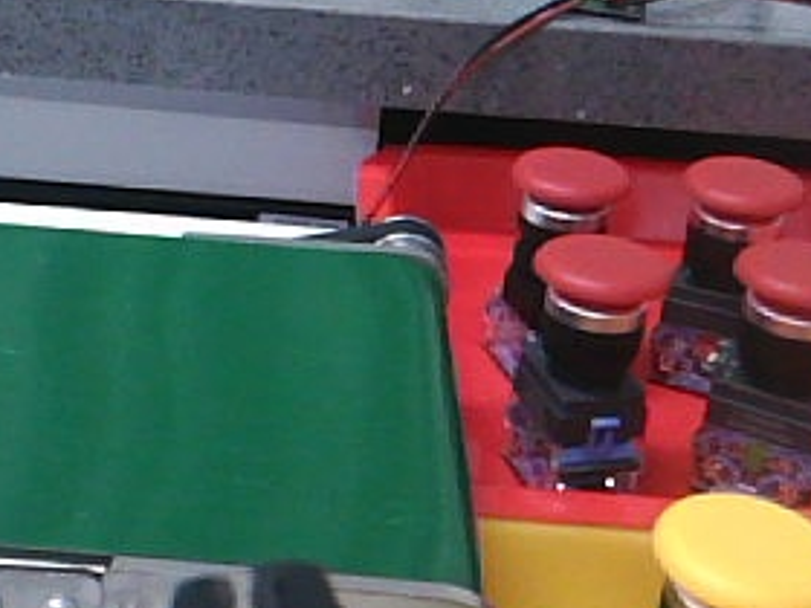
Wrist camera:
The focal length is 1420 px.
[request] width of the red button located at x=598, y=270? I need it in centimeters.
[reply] 3.6 centimeters
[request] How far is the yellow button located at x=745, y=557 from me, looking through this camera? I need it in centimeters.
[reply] 29.0 centimeters
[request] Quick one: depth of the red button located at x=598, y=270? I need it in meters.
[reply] 0.397 meters
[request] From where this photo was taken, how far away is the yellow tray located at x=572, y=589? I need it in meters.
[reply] 0.376 meters
